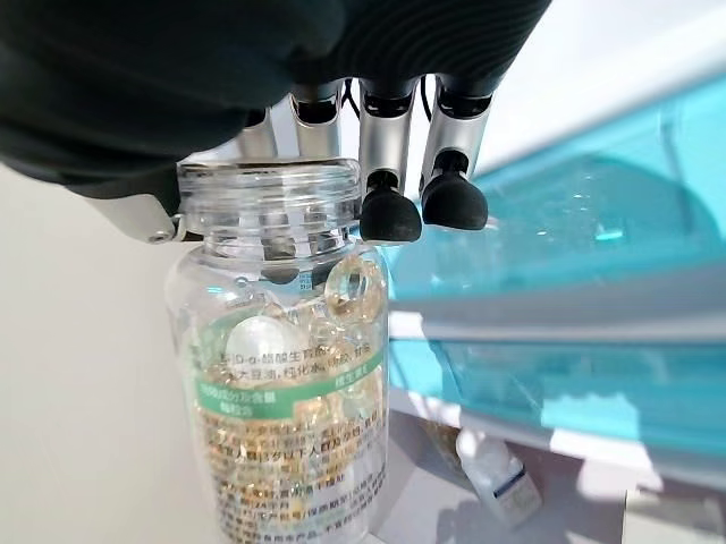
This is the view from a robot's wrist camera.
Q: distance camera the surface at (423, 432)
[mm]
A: It's about 378 mm away.
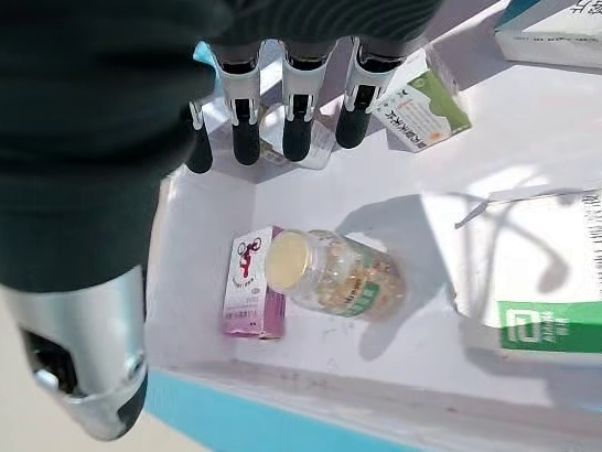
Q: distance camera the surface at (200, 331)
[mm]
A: It's about 341 mm away.
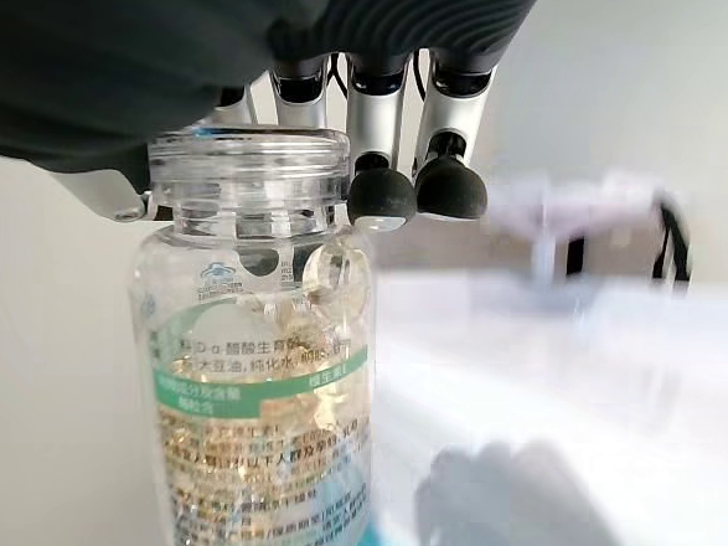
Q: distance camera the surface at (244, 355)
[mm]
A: It's about 73 mm away.
